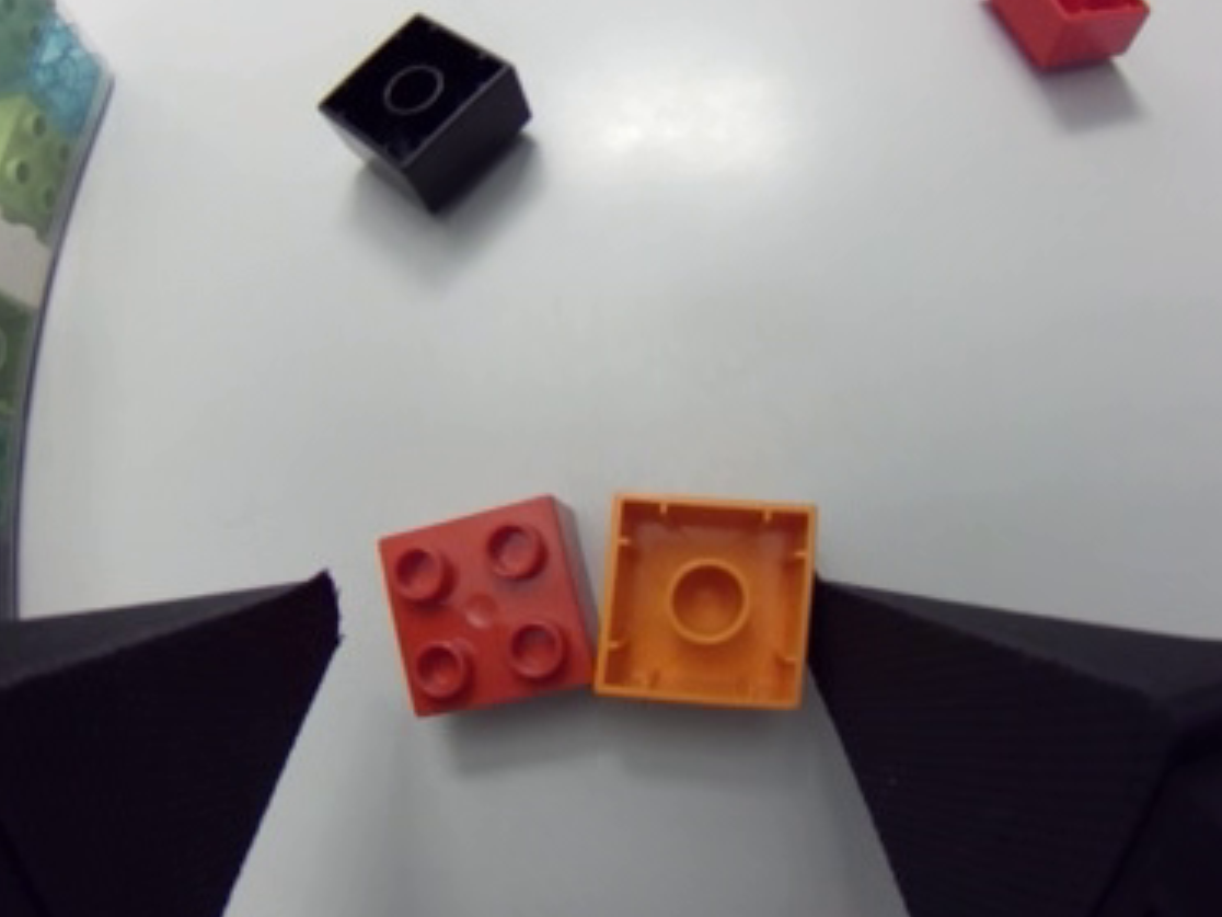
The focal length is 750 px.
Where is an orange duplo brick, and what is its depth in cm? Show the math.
Position in the image: (711, 560)
Endpoints: (606, 590), (806, 609)
Size in the image = √((806 − 606)² + (609 − 590)²) = 201 px
True size ≈ 3.1 cm
Depth = focal length × true size / size in the image = 750 × 3.1 / 201 = 11.6 cm
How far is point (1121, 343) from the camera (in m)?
0.125
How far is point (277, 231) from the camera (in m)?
0.166
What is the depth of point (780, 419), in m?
0.135
